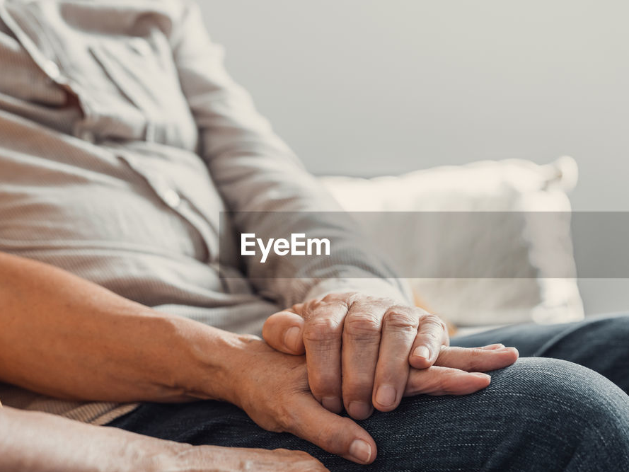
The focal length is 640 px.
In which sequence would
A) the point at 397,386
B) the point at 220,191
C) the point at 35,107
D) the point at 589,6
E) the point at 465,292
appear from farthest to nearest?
the point at 589,6 → the point at 465,292 → the point at 220,191 → the point at 35,107 → the point at 397,386

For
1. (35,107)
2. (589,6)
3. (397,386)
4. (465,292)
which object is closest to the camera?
(397,386)

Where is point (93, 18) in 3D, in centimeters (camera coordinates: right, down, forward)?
(-32, -31, 96)

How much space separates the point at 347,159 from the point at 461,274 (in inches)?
20.2

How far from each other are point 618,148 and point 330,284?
110cm

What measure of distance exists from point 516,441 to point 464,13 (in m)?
1.30

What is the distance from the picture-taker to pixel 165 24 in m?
1.04

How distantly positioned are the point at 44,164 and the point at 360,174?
0.97 meters

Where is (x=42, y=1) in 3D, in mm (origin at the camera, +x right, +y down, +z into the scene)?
(-376, -325, 922)

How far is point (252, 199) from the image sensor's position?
936 mm

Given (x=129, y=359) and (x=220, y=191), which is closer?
(x=129, y=359)

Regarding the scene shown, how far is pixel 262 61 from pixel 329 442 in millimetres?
1264

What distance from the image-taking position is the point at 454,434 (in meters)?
0.52

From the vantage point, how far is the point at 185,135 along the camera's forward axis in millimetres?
967

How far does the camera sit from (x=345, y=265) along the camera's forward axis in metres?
0.83

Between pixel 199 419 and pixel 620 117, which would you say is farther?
pixel 620 117

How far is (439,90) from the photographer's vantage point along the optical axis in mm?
1612

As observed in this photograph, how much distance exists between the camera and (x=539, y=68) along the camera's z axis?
157cm

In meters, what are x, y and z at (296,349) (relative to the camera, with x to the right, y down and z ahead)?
(-0.02, 0.11, 0.61)

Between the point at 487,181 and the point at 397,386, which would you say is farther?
the point at 487,181

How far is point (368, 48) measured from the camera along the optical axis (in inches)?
63.2

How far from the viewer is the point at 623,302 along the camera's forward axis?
164cm

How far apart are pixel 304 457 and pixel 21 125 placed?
55 centimetres
